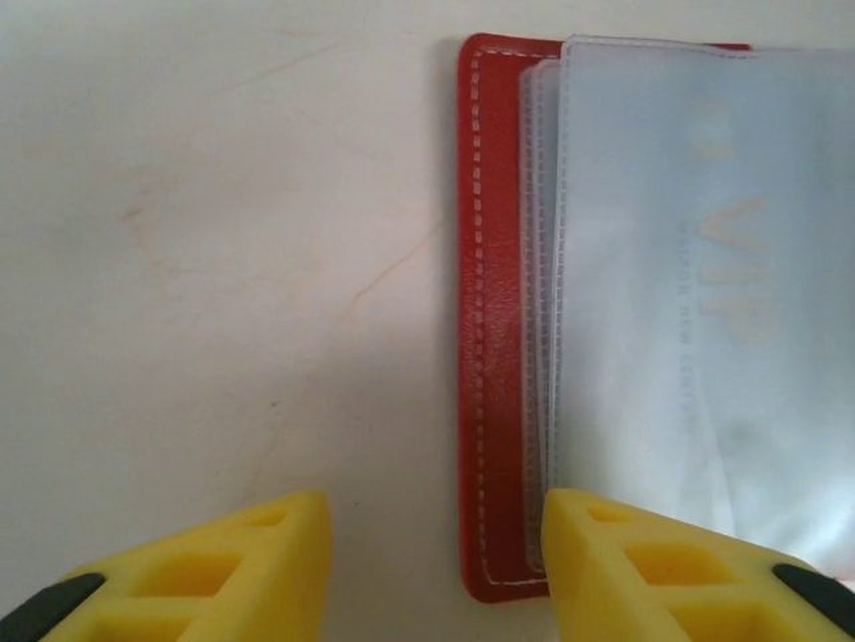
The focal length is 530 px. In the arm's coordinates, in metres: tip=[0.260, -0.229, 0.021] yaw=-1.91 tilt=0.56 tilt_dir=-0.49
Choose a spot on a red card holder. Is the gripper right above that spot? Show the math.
Red card holder: pixel (490, 63)
Going straight down, the gripper lands at: (434, 509)
Error right in the picture: about 0.012 m
Error up in the picture: about 0.086 m
Picture right, in the arm's axes = (cos(yaw), sin(yaw)) = (cos(-1.91), sin(-1.91)) = (-0.333, -0.943)
Picture up, in the arm's axes = (-sin(yaw), cos(yaw)) = (0.943, -0.333)
Move = error right * picture right + error up * picture up = 0.012 * (-0.333, -0.943) + 0.086 * (0.943, -0.333) = (0.077, -0.040) m
Target = tip + move = (0.260, -0.229) + (0.077, -0.040) = (0.337, -0.269) m
Length of the move = sqrt(0.077^2 + (-0.040)^2) = 0.087 m
Lined up (within 0.02 m)? 0.087 >= 0.02, so no
